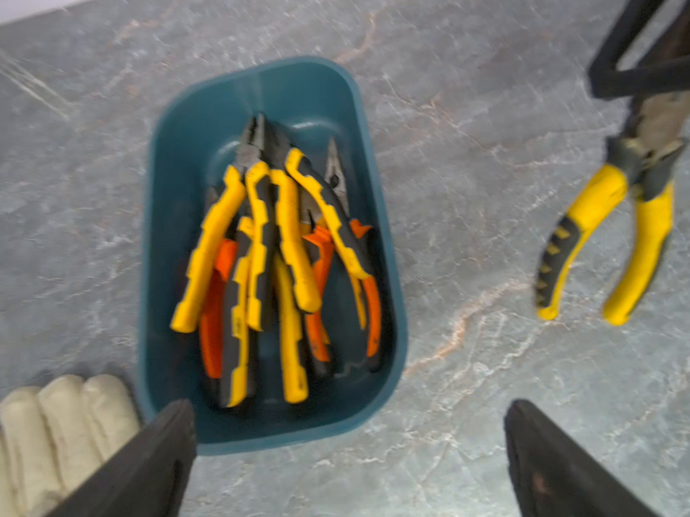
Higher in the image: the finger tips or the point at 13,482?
In the image, the finger tips appear higher than the point at 13,482.
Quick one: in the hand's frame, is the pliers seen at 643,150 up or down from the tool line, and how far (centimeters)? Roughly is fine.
The gripper's vertical error to the pliers seen at 643,150, expressed in its own frame, is 5 centimeters up.
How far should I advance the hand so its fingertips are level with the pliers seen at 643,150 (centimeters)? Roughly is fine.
That'd be 8 centimeters.
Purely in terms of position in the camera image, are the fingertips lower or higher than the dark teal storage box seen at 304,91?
The fingertips are lower in the camera image.
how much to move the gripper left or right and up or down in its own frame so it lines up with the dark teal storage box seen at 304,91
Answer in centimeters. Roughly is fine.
The gripper should go 3 centimeters left and 5 centimeters up.
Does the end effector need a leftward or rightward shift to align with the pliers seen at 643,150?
For the pliers seen at 643,150, it's right.
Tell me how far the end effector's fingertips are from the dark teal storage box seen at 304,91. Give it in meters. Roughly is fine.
It measures 0.25 meters.
